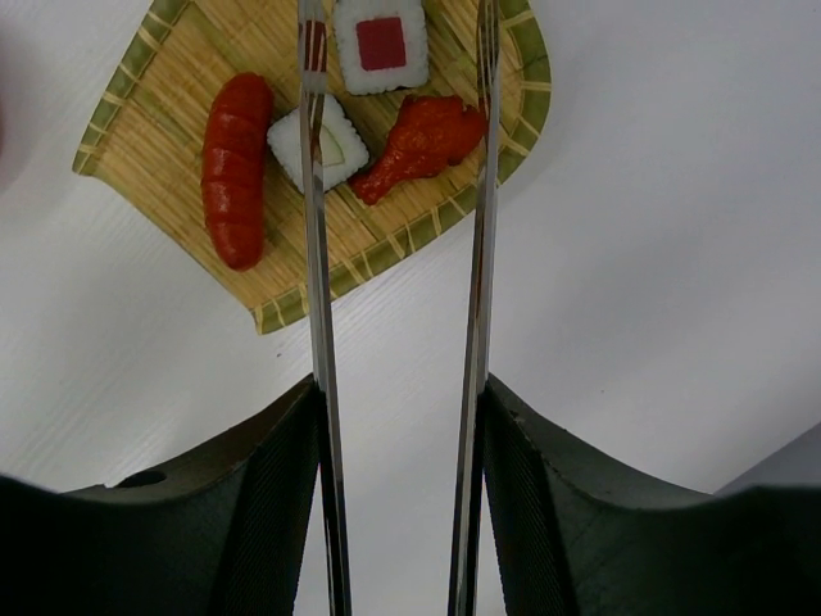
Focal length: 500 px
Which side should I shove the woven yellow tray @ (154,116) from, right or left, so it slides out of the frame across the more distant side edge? Left.
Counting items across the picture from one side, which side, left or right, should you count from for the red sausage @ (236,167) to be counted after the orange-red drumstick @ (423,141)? Right.
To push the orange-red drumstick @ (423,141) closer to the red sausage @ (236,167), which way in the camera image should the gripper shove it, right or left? Left.
